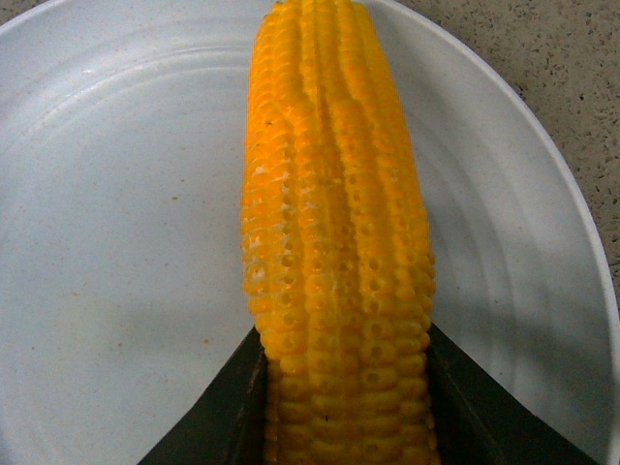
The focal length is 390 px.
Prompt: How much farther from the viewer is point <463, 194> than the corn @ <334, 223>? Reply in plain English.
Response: The depth of point <463, 194> exceeds that of the corn @ <334, 223> by 4.3 centimeters.

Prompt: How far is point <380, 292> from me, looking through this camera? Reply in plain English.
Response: The camera is separated from point <380, 292> by 7.7 centimeters.

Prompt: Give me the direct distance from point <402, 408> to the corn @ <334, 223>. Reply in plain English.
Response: Point <402, 408> and the corn @ <334, 223> sit about 3.9 centimeters from each other.

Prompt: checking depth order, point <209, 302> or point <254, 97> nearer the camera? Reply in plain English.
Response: Looking at point <209, 302> and point <254, 97>, what sits nearer the lens is point <254, 97>.

